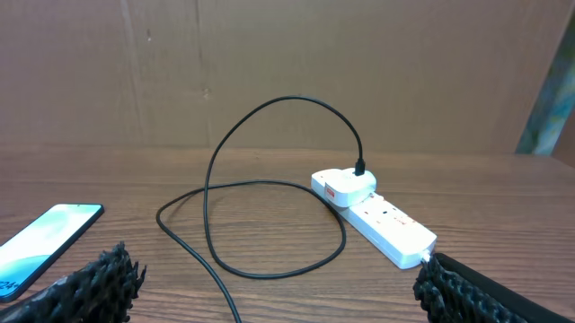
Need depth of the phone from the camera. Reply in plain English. The photo places the phone at a depth of 340 mm.
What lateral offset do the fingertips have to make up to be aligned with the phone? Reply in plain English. The horizontal offset in the image from the tool tip to the phone is 300 mm left.
